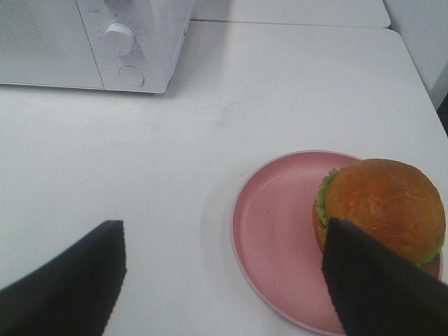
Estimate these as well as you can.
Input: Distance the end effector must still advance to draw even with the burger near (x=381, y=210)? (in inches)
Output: 5.8 inches
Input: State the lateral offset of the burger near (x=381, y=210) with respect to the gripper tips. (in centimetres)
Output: 13.2 centimetres right
